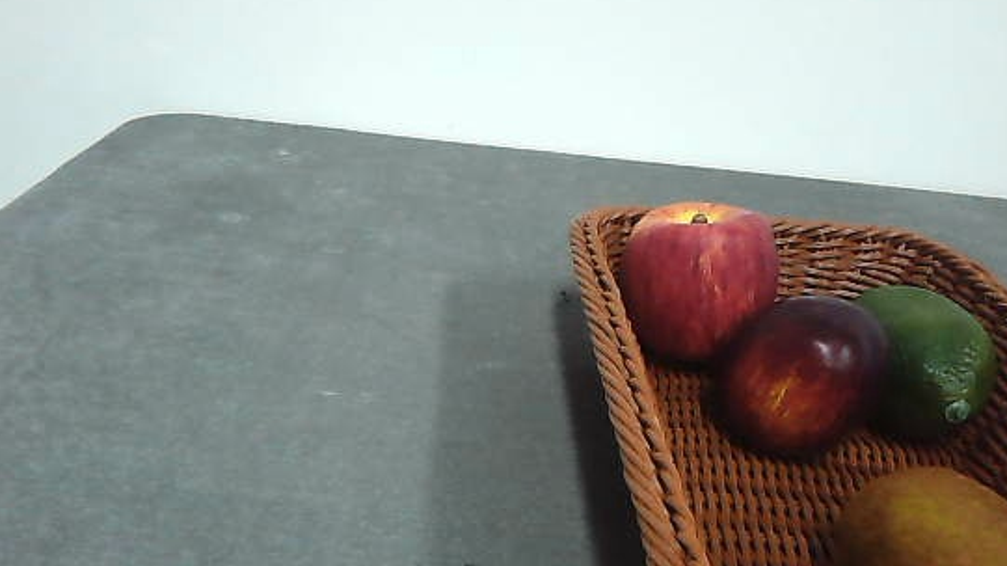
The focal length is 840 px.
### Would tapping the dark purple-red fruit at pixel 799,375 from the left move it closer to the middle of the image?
no

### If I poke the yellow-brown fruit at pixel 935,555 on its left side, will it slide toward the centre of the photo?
no

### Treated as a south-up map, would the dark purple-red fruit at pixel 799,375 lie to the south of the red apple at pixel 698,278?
no

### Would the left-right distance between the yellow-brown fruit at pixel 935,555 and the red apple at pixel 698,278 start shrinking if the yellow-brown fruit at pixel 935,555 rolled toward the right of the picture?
no

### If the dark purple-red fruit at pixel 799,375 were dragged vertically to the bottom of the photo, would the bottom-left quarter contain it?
no

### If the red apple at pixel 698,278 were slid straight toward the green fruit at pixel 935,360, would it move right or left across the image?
right

